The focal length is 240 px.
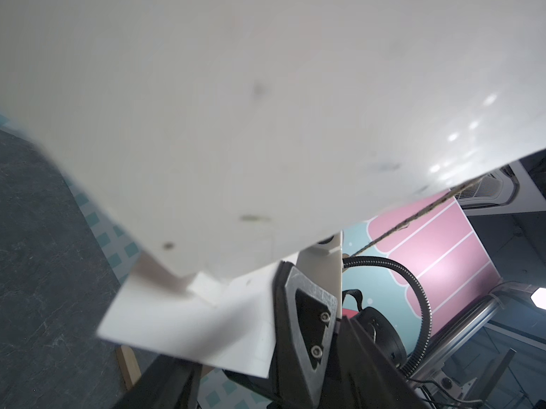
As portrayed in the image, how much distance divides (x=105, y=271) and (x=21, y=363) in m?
0.263

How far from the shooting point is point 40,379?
0.307 metres

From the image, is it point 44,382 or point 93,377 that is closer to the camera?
point 44,382

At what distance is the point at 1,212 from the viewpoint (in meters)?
0.375

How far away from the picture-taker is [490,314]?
684 mm

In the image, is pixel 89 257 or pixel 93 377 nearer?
pixel 93 377

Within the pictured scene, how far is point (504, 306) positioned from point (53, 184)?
1224 mm

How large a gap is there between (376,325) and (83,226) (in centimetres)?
64.7

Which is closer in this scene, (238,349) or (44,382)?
(238,349)

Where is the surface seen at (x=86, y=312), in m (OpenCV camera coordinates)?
(-0.345, 0.187, 0.432)

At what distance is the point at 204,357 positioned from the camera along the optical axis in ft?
0.268

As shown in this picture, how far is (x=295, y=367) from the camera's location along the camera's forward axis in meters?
0.128

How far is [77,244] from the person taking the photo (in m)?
0.507

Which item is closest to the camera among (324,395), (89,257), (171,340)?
(171,340)

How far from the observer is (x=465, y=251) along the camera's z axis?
720 millimetres

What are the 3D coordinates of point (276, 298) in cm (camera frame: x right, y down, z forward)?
(0.1, 4.4, 12.1)

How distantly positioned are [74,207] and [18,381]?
0.385 meters

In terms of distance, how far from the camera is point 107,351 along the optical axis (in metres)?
0.434

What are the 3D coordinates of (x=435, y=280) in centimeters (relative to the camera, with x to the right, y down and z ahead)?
(47.1, 20.6, 70.0)

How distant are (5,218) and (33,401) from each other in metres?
0.266

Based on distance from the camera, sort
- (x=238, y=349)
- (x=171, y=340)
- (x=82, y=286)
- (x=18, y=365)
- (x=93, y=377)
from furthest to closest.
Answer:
(x=82, y=286), (x=93, y=377), (x=18, y=365), (x=238, y=349), (x=171, y=340)

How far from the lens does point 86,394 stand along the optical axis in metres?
0.354

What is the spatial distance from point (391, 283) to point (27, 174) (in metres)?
0.914
